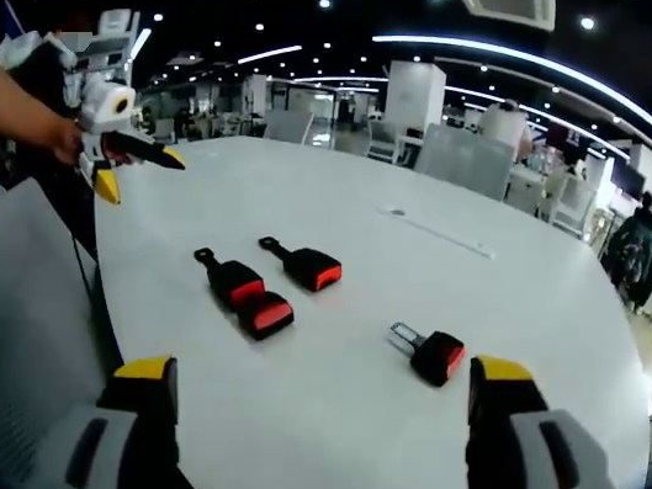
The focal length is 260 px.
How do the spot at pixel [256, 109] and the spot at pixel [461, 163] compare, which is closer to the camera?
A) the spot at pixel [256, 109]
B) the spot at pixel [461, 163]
B)
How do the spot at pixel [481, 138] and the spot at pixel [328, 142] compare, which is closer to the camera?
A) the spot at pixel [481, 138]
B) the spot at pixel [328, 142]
A)
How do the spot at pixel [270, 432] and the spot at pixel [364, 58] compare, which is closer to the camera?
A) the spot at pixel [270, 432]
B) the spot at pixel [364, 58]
A)
